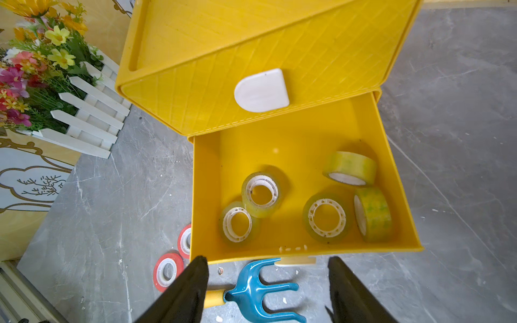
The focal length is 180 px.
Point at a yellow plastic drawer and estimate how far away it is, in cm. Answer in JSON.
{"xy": [289, 143], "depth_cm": 23.3}
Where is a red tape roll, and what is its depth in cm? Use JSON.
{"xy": [169, 258], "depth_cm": 30.7}
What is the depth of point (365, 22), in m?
0.10
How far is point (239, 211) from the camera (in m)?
0.21
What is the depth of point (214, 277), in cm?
28.3
